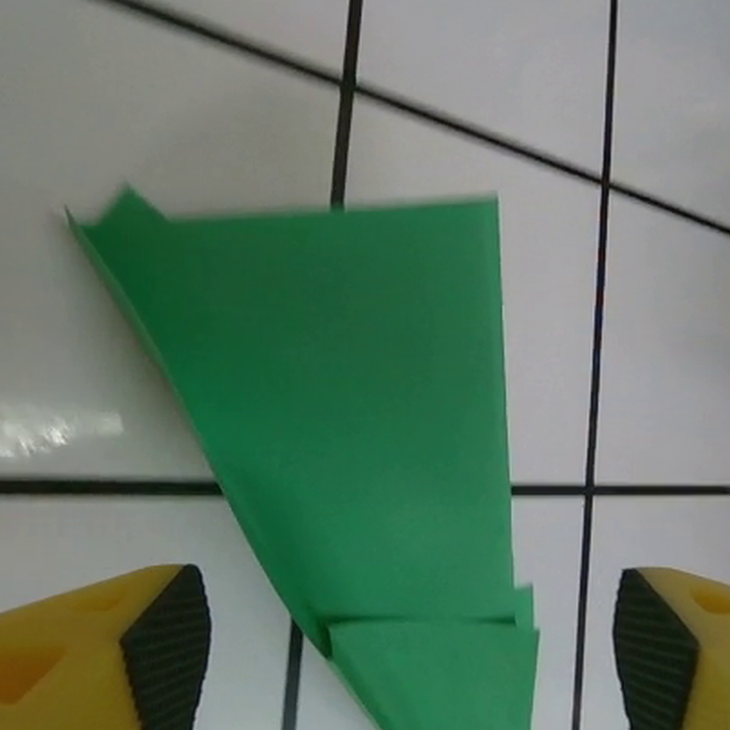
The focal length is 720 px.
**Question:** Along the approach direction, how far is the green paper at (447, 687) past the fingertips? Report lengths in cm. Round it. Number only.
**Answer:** 5

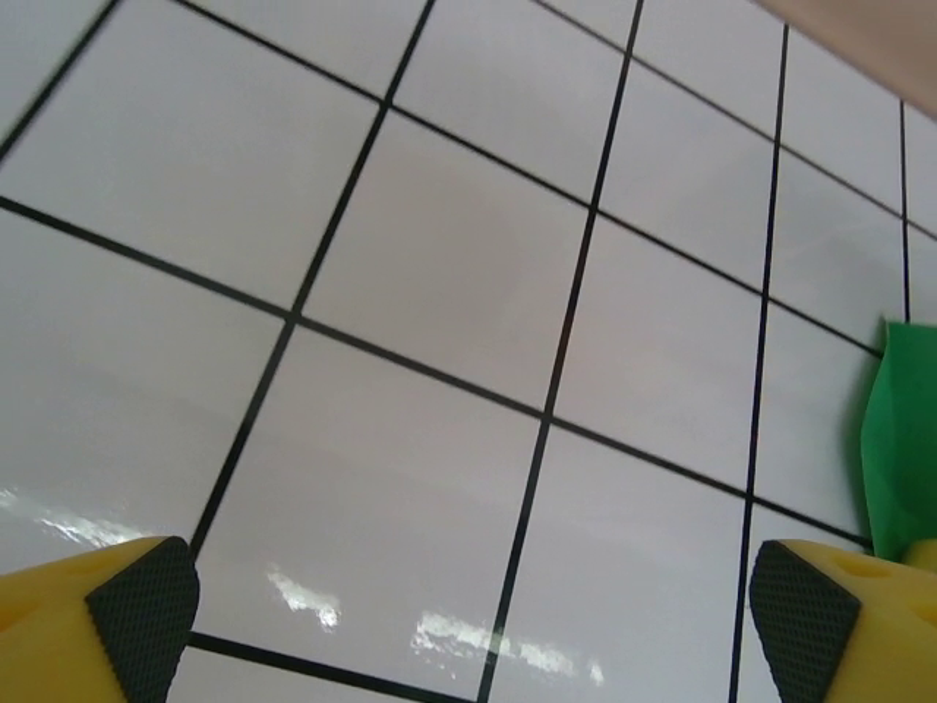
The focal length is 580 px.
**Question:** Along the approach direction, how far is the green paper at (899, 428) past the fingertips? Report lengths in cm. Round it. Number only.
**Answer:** 17

